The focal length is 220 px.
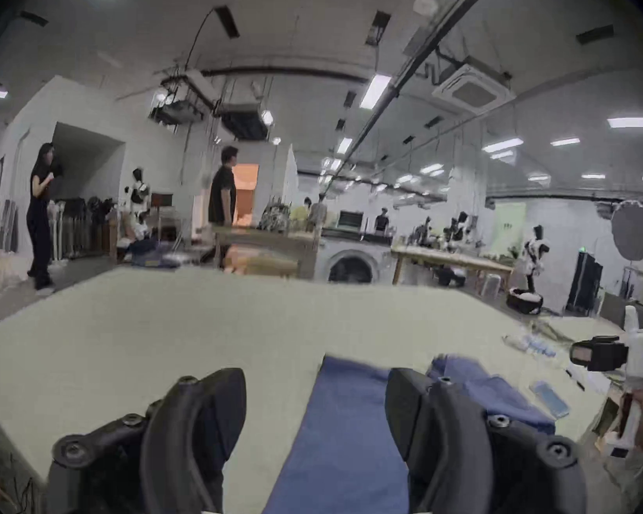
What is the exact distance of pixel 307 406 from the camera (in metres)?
0.342

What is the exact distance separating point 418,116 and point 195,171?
7.563m

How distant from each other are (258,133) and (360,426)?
6696 mm

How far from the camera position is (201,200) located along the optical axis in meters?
5.775

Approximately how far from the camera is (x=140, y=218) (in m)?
2.929

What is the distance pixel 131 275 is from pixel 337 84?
7.439 metres

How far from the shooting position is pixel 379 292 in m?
1.124

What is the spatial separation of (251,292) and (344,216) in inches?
319.48

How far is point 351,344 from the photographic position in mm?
583

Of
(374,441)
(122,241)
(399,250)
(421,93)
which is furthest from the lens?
(421,93)

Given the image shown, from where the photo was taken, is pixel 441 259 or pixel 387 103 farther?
pixel 387 103

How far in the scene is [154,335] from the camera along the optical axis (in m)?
0.432

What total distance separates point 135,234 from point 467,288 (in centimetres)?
648.3

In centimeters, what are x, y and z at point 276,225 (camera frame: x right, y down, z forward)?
(-38.0, -27.1, 184.1)

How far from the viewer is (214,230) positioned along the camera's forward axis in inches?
66.26

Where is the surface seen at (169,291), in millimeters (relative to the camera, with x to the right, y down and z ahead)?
(-570, 124, 699)

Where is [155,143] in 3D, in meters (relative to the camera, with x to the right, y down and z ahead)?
(-4.144, -2.988, 4.150)

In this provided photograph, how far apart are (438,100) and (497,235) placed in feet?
14.446

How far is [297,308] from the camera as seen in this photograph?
0.783 meters

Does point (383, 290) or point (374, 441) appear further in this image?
point (383, 290)

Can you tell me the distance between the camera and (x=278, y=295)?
891 mm

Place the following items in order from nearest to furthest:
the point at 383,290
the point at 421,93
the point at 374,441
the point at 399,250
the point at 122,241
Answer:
the point at 374,441, the point at 383,290, the point at 399,250, the point at 122,241, the point at 421,93

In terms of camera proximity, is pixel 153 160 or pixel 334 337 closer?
pixel 334 337
